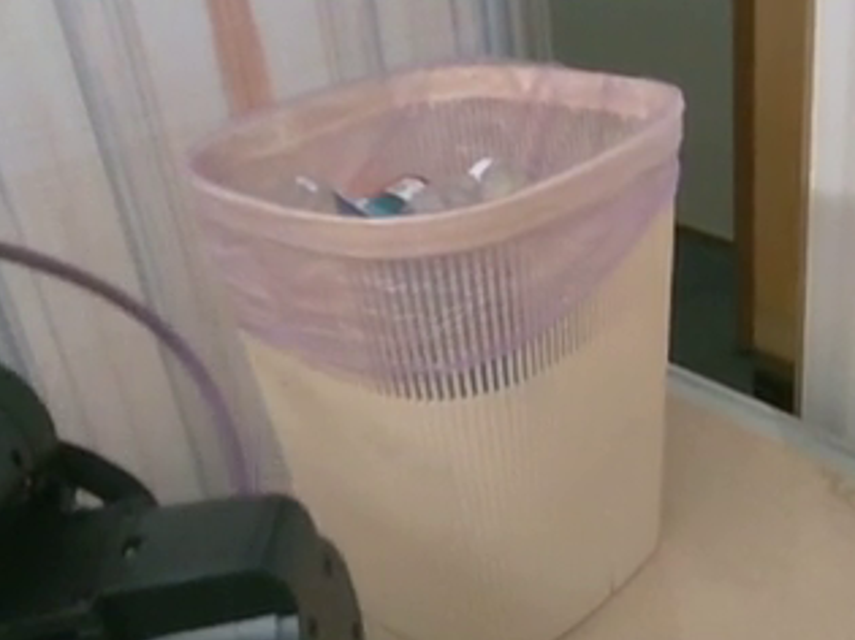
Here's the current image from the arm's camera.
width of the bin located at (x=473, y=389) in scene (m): 0.245
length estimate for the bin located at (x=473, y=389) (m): 0.380
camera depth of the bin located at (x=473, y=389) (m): 0.547
